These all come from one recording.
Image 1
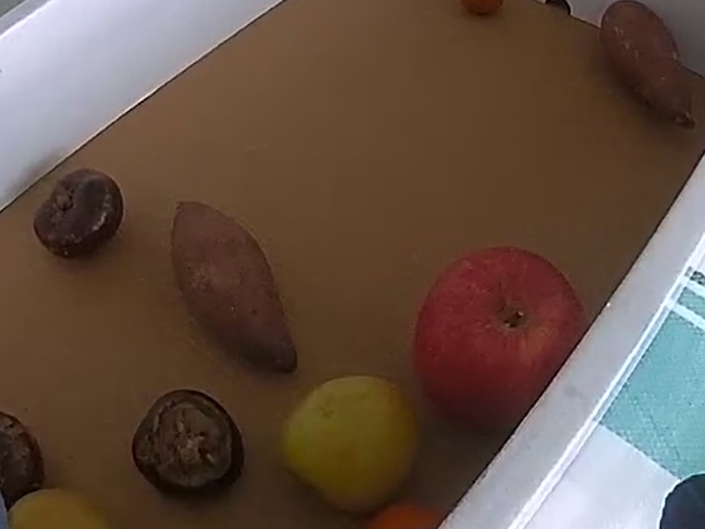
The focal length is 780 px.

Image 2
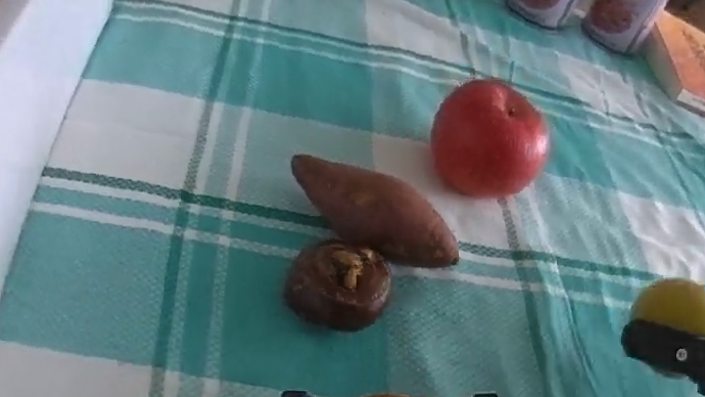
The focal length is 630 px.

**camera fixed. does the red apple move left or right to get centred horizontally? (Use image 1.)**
Left

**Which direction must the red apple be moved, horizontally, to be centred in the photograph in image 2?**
Left

